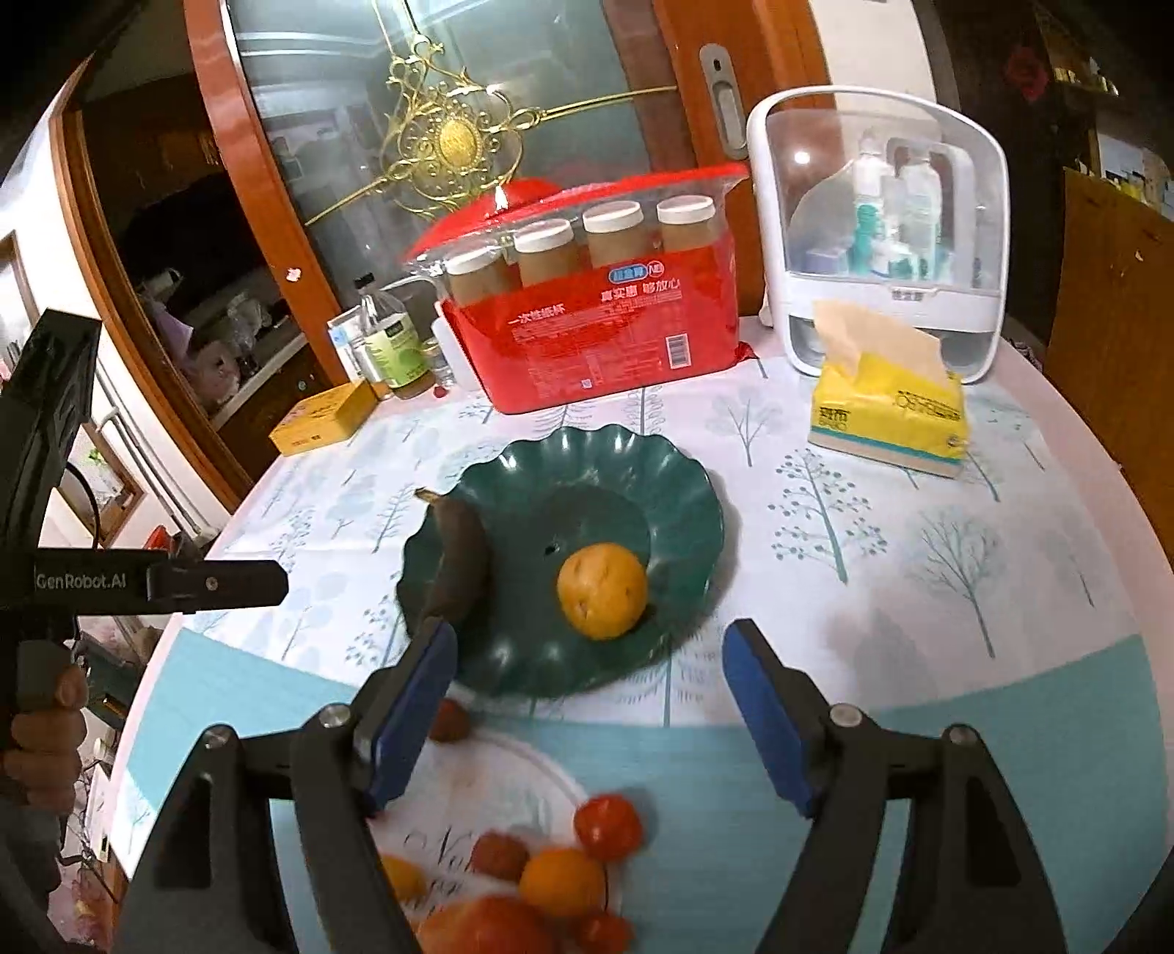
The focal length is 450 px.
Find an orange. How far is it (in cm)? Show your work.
Pixel: (601, 584)
Endpoints: (588, 546), (618, 635)
Apparent span = sqrt((618 - 588)^2 + (635 - 546)^2) = 94 px
True span: about 5.4 cm
Depth = focal length * true span / apparent span = 450 * 5.4 / 94 = 25.9 cm
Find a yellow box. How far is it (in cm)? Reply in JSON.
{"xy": [332, 415], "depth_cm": 56.2}
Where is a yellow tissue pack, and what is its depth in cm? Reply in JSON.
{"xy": [886, 398], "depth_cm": 27.7}
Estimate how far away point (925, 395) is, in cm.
26.5
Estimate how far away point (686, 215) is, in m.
0.329
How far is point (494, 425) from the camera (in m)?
0.490
